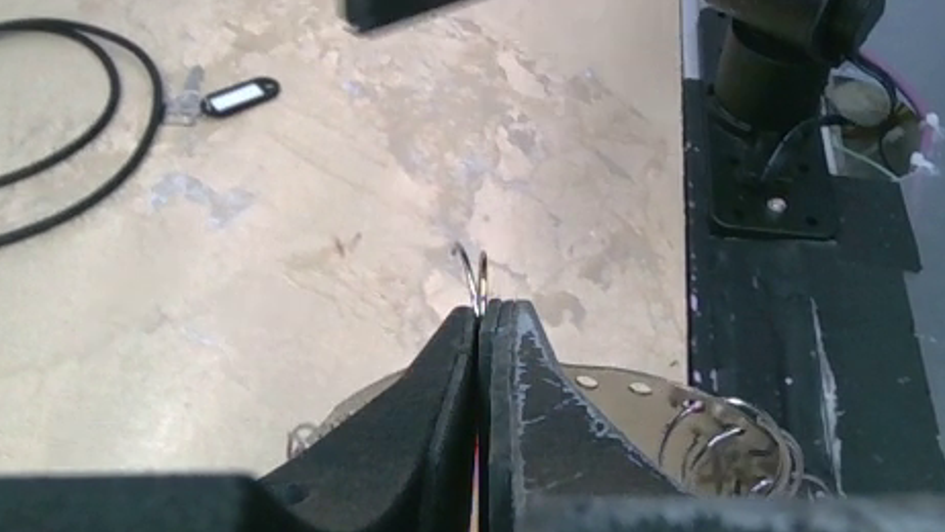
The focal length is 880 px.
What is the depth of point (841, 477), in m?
0.38
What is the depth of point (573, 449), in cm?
8.6
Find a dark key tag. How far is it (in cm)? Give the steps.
Pixel: (230, 101)
Edges: (203, 110), (278, 85)
Size in pixels = sqrt((278 - 203)^2 + (110 - 85)^2) = 79 px
Physical size: about 4.6 cm
Distance from the camera = focal length * physical size / size in pixels = 880 * 4.6 / 79 = 51.2 cm
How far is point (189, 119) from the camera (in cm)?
51.5
